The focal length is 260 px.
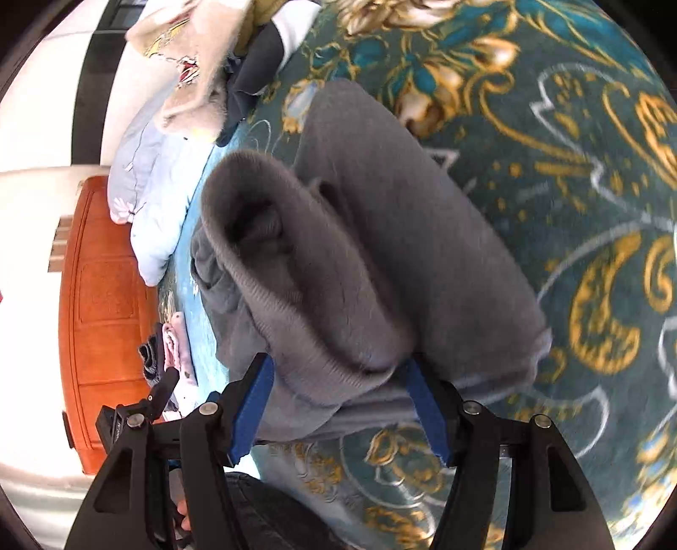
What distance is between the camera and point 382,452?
0.499ft

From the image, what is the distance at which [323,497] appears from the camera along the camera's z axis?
20.7 centimetres

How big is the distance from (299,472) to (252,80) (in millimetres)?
454

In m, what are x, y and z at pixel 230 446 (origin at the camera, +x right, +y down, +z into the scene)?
(-0.031, 0.045, 0.061)

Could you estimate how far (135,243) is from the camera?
65.7cm

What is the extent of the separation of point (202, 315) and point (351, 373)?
0.464 m

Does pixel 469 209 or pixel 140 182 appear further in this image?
pixel 140 182

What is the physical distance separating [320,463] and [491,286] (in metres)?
0.213

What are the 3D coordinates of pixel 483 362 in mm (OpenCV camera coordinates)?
(57, 28, 87)

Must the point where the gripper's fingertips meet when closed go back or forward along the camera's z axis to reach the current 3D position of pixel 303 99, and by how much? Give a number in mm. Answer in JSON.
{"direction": "forward", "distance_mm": 81}

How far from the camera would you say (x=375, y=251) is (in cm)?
12.1

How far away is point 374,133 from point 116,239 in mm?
1557

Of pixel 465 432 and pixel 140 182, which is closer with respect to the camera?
pixel 465 432

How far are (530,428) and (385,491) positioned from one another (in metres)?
0.141

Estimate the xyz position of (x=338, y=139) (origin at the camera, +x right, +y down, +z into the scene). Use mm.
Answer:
(1, -84, 128)

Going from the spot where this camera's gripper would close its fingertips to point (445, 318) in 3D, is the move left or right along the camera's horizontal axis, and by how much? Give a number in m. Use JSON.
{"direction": "right", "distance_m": 0.043}

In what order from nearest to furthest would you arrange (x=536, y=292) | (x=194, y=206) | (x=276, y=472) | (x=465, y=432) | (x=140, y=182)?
(x=465, y=432), (x=536, y=292), (x=276, y=472), (x=194, y=206), (x=140, y=182)

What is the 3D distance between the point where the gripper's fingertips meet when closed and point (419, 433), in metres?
0.067

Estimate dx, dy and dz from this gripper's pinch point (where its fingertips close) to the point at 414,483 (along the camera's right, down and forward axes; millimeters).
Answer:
(50, 92, 3)

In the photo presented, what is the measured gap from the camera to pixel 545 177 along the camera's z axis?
78 mm

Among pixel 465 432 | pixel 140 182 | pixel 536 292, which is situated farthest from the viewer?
pixel 140 182

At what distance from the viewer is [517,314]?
0.260ft

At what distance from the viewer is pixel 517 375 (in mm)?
77

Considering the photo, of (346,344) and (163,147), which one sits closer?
(346,344)

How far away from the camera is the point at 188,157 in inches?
18.96

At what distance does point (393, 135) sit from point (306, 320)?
0.098 metres

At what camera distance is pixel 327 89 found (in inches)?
5.24
